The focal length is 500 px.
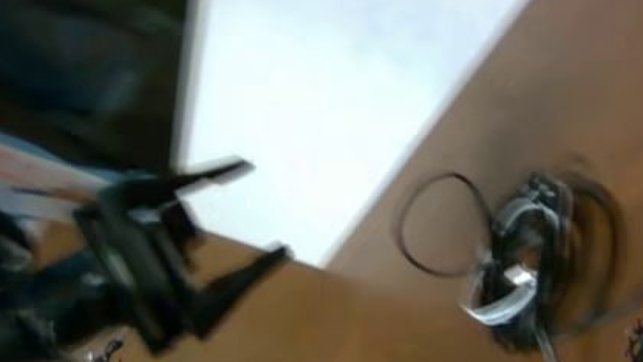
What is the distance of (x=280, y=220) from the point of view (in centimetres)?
106.9

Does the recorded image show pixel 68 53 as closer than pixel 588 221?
No

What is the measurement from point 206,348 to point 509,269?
0.792 meters

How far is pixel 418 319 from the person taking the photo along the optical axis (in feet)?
1.700

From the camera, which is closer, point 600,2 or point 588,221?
point 588,221

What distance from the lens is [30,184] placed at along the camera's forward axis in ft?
3.650

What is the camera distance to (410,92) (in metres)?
0.710

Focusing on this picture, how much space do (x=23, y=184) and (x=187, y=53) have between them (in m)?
0.582

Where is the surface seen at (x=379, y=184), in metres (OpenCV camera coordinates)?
(0.105, 0.008, 0.890)

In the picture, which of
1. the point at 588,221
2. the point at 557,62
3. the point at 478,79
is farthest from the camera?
the point at 478,79

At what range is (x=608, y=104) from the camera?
1.108ft

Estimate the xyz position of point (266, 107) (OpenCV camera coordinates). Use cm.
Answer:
(-8.4, -11.5, 81.0)

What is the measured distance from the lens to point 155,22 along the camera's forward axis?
42.49 inches

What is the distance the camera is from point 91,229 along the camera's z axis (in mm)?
287

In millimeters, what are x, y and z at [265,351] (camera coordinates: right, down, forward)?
(-116, 357, 1039)

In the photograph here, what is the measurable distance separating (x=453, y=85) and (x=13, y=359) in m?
0.579

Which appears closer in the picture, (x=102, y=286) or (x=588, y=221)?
(x=102, y=286)

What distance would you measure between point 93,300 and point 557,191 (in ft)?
1.015

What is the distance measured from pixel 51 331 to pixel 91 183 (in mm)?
915

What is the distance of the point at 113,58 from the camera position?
1090 millimetres

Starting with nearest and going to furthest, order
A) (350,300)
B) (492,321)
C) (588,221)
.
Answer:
1. (588,221)
2. (492,321)
3. (350,300)

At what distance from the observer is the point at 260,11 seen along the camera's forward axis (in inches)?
26.49

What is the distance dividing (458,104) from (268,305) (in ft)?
2.150
